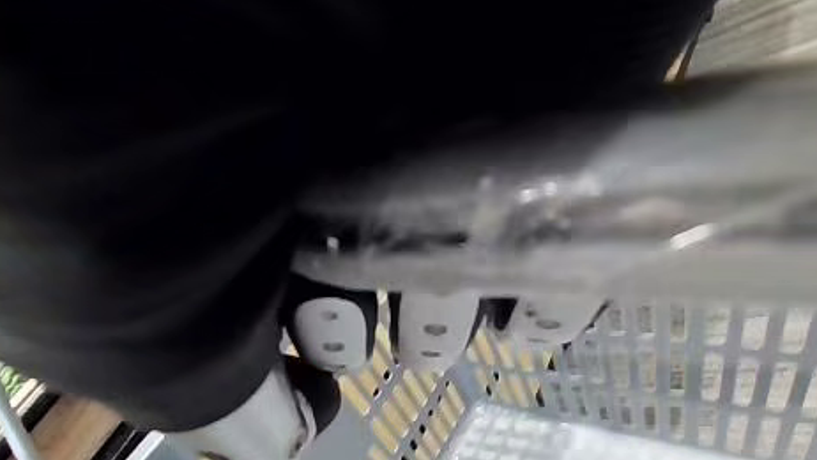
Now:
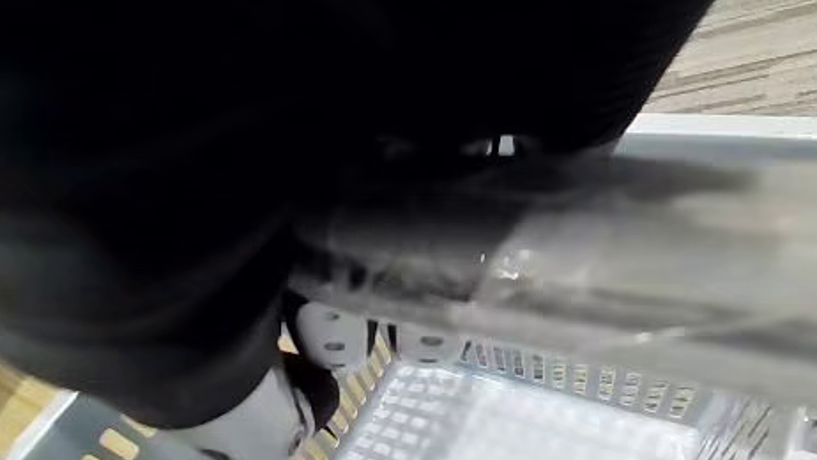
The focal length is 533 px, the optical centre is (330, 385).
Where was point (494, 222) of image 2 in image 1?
on the gripper
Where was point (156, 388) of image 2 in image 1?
on the gripper
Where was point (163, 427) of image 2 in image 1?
on the gripper
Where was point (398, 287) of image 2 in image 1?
on the gripper
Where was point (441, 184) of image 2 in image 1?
on the gripper
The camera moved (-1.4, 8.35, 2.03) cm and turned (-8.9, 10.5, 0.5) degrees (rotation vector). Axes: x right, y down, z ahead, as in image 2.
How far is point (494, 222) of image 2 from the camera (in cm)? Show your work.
Same point in image 1: it moves with the camera, so can't triangulate
Estimated depth ~ 6.3 cm
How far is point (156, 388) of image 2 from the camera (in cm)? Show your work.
Same point in image 1: it moves with the camera, so can't triangulate
Estimated depth ~ 7.5 cm
